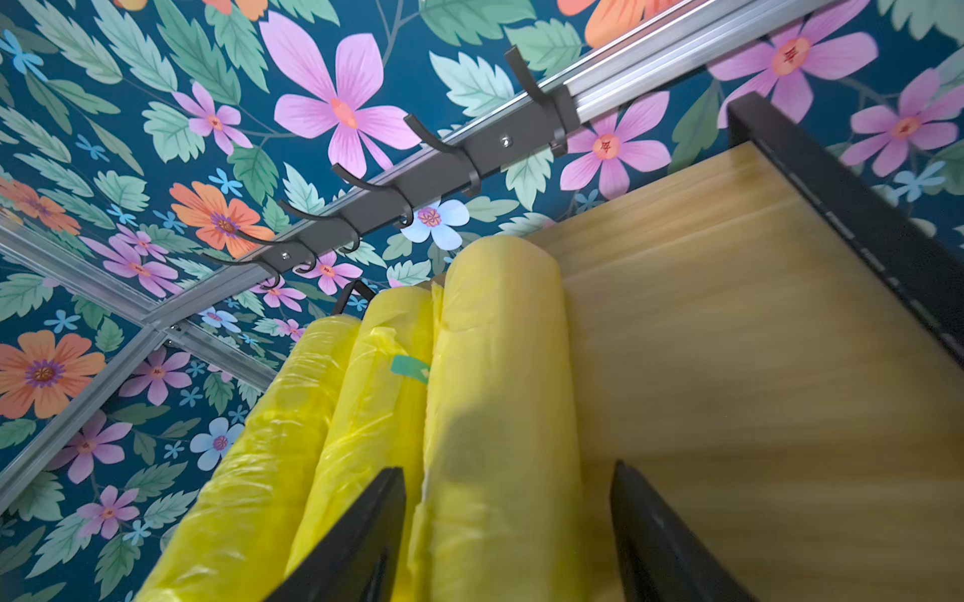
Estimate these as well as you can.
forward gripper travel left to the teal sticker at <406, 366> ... 0.06 m.
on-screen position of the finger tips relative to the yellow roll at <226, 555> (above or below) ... Above.
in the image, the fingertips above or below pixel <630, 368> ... Below.
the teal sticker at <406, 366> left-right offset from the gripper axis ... Left: 0.04 m.
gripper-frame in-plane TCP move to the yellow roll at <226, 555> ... Left: 0.10 m, then down: 0.05 m.
